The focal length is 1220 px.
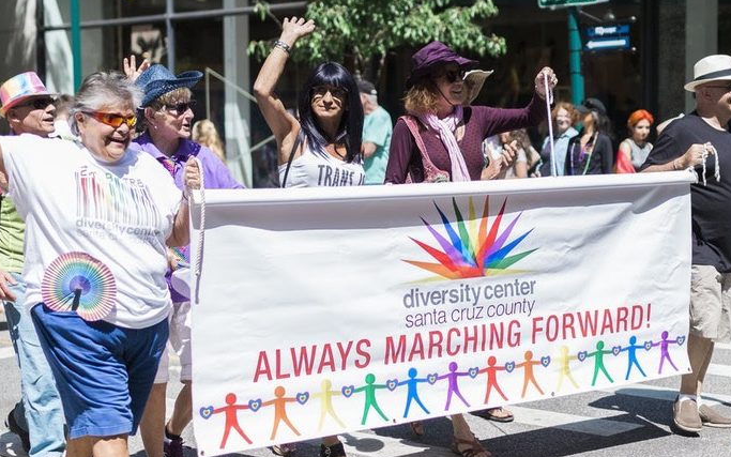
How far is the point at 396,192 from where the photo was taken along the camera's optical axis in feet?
18.7

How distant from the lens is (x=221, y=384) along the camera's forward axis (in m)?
5.22

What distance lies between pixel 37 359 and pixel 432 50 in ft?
8.44

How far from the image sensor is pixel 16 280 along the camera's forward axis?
6369 mm

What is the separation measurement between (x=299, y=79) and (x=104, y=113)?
1358 cm

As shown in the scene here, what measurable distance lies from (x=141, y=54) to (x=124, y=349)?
16.7 metres

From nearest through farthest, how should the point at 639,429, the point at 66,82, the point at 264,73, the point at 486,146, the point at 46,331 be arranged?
1. the point at 46,331
2. the point at 264,73
3. the point at 639,429
4. the point at 486,146
5. the point at 66,82

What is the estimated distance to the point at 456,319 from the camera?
6.00m

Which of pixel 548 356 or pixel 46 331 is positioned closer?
pixel 46 331

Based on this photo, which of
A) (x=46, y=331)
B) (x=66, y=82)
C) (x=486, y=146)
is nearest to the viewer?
(x=46, y=331)

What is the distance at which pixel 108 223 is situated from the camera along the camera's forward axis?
474 centimetres

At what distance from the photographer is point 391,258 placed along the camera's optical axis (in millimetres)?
5749

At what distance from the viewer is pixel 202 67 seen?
19.9m

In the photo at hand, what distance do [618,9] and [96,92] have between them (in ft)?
41.9

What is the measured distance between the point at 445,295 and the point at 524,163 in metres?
8.13

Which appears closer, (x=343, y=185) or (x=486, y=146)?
(x=343, y=185)

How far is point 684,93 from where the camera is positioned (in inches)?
646

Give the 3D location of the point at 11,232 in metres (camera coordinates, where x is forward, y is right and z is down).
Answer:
(6.48, -1.88, 0.02)

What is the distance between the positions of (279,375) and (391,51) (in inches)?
403

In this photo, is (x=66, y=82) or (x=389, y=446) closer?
(x=389, y=446)

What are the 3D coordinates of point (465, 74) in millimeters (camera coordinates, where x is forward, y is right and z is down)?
(6606, 540, -836)

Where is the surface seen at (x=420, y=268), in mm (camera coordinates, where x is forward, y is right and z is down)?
(5849, 261, 189)

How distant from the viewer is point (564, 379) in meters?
6.38
